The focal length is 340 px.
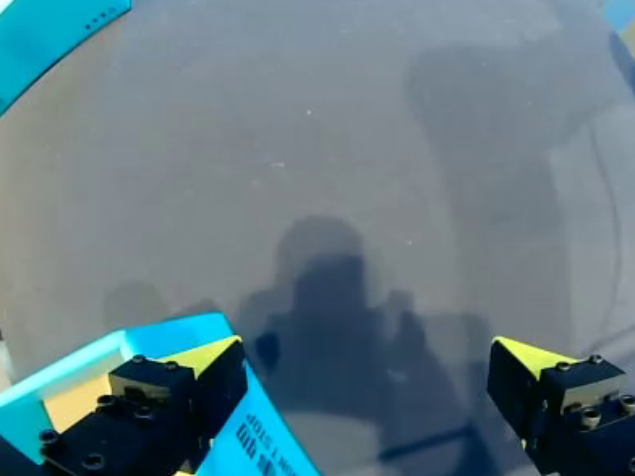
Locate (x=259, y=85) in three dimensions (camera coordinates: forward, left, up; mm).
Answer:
(308, 60, 147)

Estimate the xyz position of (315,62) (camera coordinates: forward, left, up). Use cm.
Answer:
(30.8, 0.7, 17.3)

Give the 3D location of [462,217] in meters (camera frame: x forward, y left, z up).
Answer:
(0.281, -0.126, 0.017)

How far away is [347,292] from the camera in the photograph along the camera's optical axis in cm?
27.9

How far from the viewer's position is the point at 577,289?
265 mm

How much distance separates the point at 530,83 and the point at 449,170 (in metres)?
0.156

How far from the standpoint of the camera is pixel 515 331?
0.265m

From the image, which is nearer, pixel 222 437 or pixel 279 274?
pixel 222 437

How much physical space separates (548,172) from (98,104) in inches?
19.77

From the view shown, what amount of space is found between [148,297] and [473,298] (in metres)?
0.293

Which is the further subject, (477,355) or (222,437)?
(477,355)

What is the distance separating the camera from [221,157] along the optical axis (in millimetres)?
301

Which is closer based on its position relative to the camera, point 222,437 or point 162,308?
point 222,437

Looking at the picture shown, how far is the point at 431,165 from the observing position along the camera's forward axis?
0.947 feet

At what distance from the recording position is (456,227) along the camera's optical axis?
28.0 cm

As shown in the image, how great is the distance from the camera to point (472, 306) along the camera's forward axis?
271 millimetres

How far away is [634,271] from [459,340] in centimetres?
23.5

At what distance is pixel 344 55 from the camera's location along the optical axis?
1.010 feet

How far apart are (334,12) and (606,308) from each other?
43.9 cm

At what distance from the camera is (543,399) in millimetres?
65

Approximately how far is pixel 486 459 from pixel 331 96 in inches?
15.05
